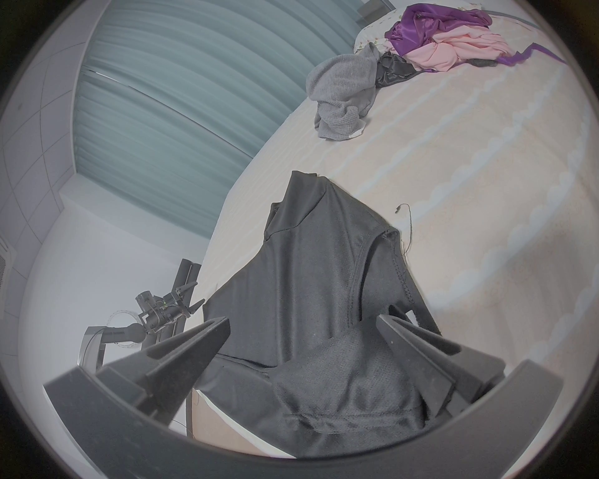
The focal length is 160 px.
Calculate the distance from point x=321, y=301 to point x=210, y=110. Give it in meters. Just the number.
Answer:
1.696
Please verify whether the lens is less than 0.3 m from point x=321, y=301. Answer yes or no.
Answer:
Yes
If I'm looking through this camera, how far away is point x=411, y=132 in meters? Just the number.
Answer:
0.165
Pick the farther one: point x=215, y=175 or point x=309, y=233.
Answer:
point x=215, y=175
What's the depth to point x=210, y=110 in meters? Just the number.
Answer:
1.071
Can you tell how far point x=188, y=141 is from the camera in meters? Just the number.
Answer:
1.246
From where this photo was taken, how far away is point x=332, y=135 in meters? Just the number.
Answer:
0.278
